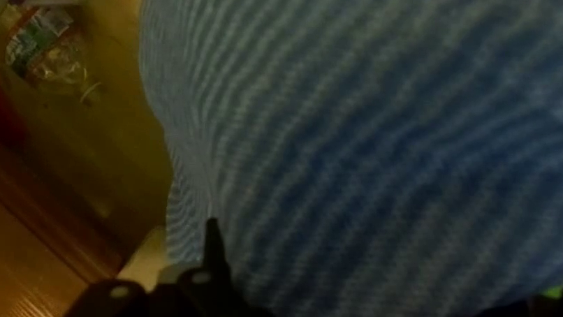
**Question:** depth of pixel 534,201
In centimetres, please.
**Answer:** 11.0 centimetres.

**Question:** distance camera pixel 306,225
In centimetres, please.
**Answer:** 11.7 centimetres.

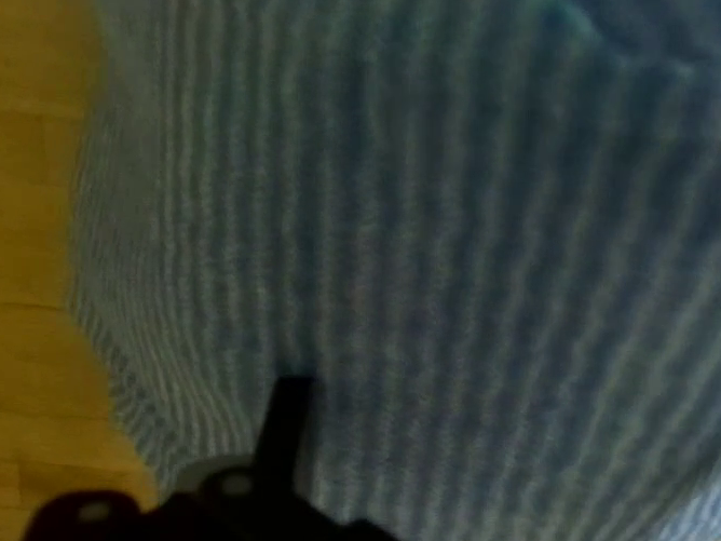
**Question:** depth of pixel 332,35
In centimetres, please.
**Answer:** 12.9 centimetres.

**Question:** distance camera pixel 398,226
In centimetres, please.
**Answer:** 14.0 centimetres.

